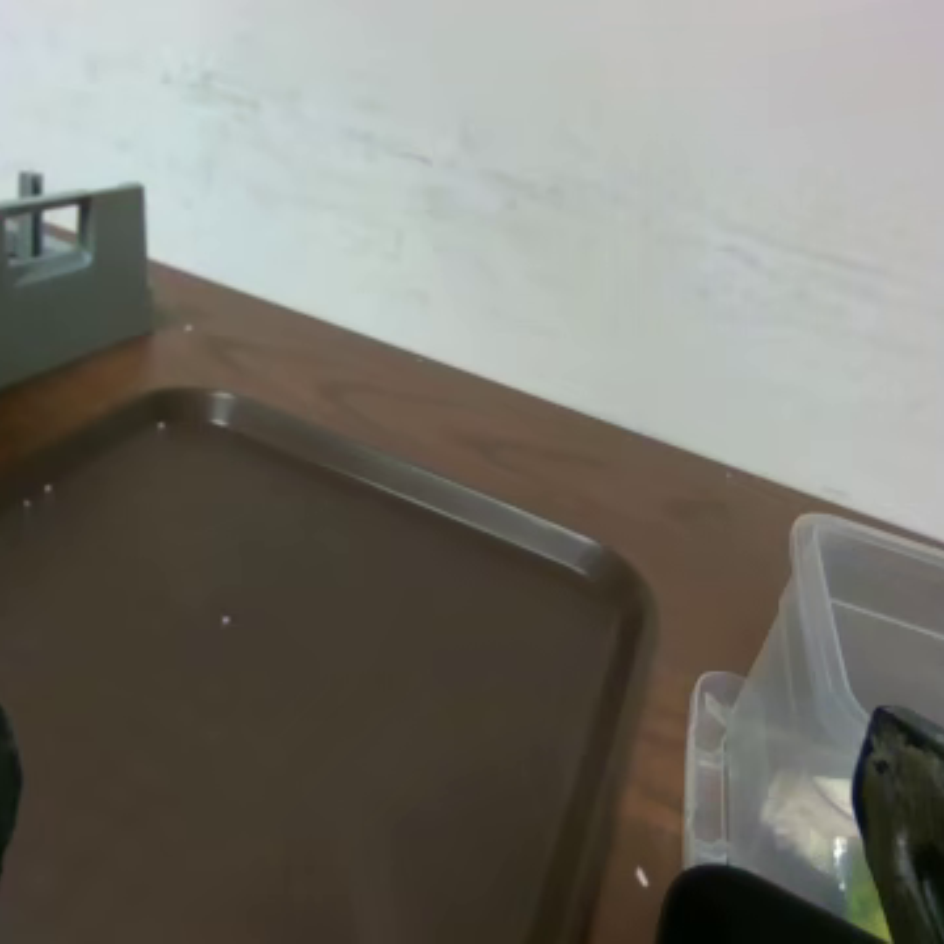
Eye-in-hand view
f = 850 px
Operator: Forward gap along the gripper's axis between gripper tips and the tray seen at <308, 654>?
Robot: 21.1 cm
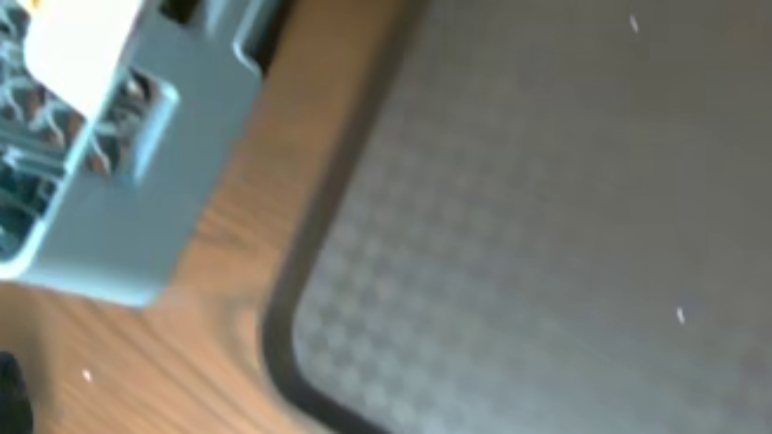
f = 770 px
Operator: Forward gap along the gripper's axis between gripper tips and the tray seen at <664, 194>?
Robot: 25.0 cm
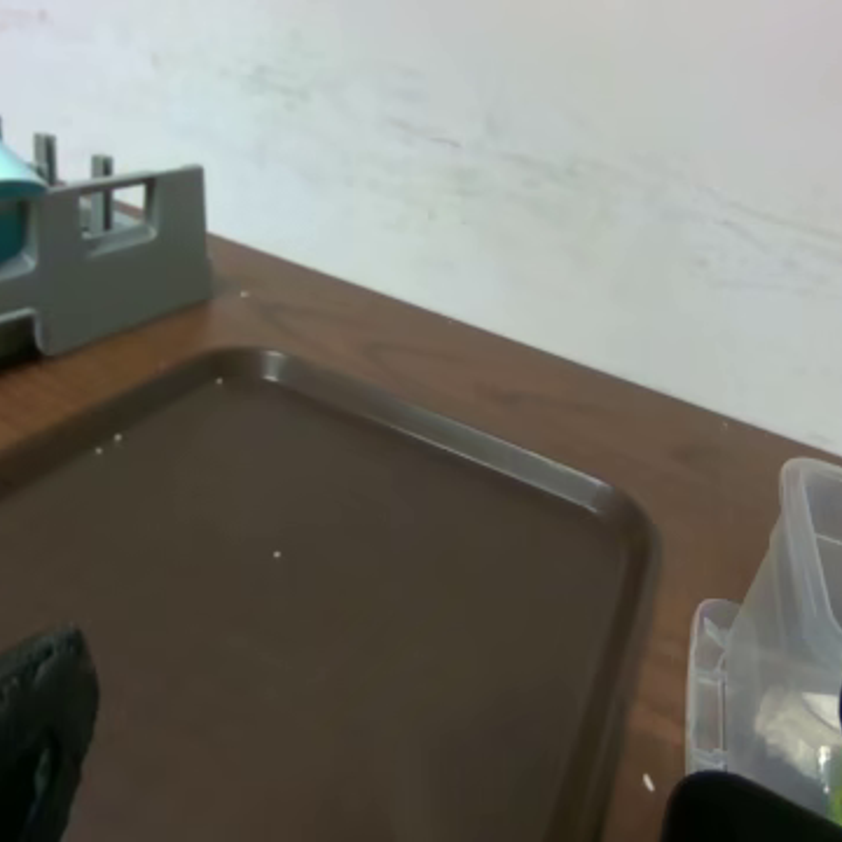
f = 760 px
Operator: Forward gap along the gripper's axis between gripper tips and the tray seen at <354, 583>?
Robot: 21.2 cm
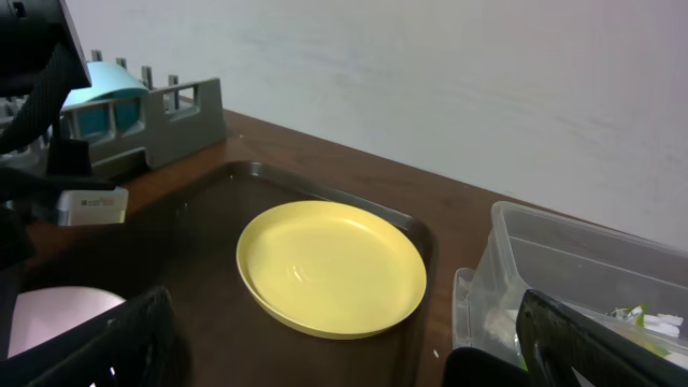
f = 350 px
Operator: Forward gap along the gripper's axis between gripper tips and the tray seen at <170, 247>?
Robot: 21.1 cm
